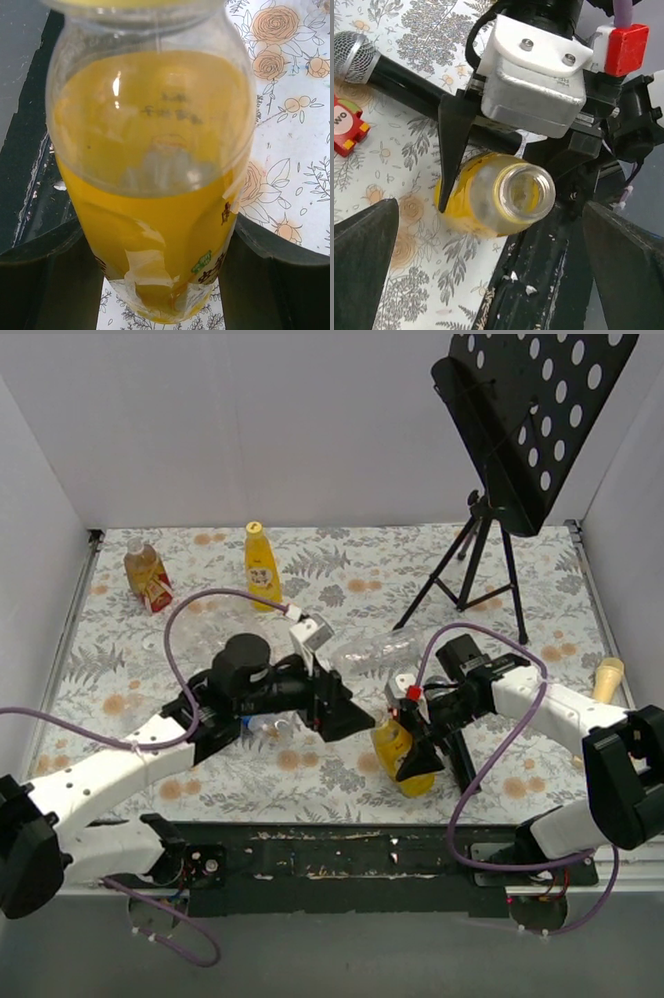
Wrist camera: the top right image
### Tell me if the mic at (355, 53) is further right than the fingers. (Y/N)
N.

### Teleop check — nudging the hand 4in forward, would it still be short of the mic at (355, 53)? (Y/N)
Y.

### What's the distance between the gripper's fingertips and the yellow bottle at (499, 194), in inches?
I'd put it at 0.7in.

